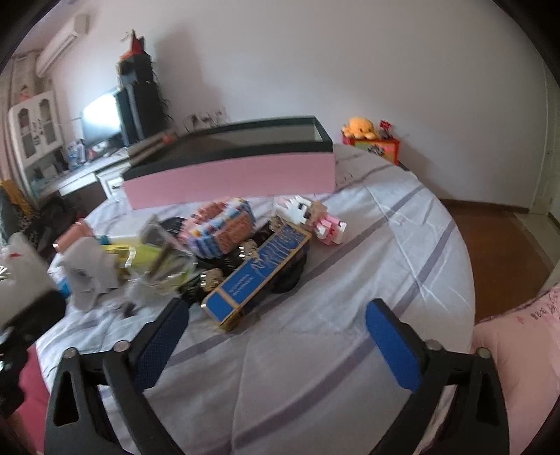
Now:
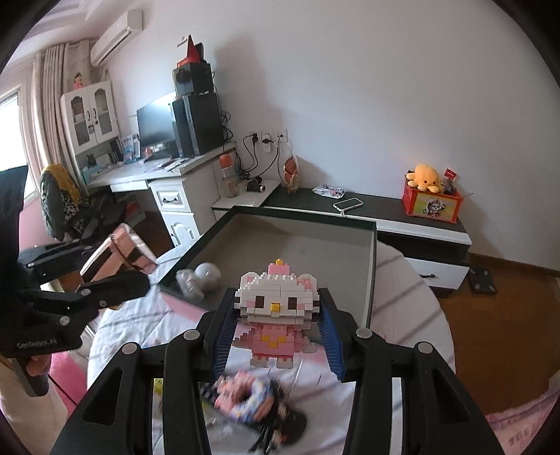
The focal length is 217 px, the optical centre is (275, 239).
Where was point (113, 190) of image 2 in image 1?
[62, 194]
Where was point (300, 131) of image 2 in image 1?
[237, 106]
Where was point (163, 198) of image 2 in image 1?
[112, 186]
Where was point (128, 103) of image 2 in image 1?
[71, 108]
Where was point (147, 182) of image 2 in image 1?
[95, 173]
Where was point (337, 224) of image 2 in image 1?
[282, 126]
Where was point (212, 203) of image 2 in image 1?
hidden
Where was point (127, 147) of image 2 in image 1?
[71, 154]
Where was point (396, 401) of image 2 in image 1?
[391, 206]
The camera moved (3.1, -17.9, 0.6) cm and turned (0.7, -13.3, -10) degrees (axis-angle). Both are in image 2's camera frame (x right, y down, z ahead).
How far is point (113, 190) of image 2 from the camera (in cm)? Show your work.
Match in image 1: (62, 194)
Lens distortion: too large to triangulate
Depth ≈ 124.4 cm
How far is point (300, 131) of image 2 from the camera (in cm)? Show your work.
Match in image 1: (237, 106)
Lens distortion: too large to triangulate
Depth ≈ 113.4 cm
